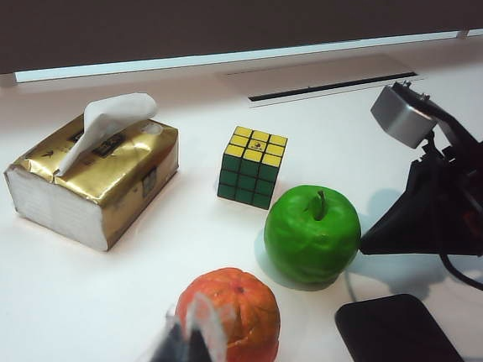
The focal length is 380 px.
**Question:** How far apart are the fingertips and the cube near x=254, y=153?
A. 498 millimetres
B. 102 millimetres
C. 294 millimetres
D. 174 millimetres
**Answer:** C

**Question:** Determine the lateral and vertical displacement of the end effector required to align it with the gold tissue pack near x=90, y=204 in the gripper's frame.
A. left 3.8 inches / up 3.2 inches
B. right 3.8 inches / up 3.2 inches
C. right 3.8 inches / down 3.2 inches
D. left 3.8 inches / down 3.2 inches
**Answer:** D

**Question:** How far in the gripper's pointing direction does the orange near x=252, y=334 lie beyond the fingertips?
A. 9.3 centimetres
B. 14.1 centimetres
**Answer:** A

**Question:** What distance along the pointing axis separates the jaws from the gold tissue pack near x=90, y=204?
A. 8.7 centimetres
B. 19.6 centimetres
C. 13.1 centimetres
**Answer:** B

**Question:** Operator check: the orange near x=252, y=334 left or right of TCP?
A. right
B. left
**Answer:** A

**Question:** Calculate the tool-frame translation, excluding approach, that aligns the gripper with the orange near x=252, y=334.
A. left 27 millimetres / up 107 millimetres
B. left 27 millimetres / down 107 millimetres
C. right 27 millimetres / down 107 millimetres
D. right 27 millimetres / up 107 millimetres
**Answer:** C

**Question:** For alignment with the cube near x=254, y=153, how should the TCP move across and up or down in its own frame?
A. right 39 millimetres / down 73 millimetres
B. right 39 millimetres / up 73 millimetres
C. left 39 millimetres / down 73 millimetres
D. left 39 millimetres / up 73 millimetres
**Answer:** A

